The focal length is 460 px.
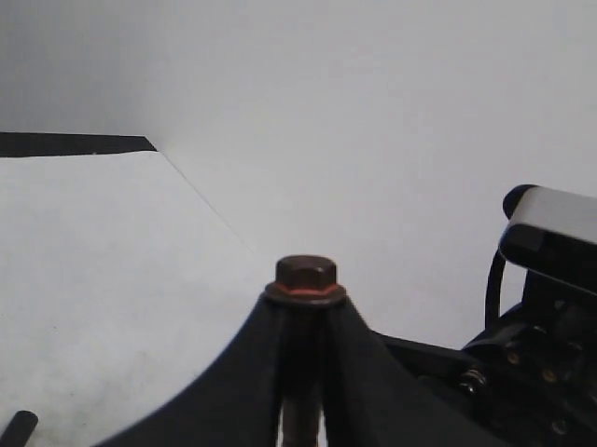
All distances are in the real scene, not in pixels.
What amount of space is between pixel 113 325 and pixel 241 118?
1.314ft

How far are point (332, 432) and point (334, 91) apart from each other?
2.103ft

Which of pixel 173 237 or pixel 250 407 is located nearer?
pixel 250 407

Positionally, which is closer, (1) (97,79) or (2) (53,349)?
(2) (53,349)

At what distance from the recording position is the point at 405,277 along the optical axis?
2.344ft

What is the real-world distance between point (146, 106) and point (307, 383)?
795 millimetres

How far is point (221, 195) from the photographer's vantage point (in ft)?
2.641

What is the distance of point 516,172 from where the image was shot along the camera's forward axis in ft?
2.069

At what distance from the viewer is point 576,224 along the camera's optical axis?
5.90 inches

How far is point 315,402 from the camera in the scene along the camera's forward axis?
0.110 meters

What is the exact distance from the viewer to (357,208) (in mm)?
719

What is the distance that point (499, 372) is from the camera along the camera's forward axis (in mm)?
164

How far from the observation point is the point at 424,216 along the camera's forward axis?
0.683 meters

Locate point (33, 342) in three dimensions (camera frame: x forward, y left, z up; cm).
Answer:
(40.8, 23.3, -12.2)

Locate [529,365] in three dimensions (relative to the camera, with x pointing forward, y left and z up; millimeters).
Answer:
(159, -78, -55)

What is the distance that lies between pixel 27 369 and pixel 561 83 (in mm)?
660

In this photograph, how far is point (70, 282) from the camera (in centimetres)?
48.4

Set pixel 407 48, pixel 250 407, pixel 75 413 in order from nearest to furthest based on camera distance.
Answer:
pixel 250 407 < pixel 75 413 < pixel 407 48

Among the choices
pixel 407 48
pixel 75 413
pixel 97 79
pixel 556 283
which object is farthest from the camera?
pixel 97 79

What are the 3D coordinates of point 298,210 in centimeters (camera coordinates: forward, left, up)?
(75.6, 0.1, -1.3)

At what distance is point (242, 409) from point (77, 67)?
0.928 meters

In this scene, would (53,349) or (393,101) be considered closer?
(53,349)

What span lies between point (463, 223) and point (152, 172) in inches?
19.49
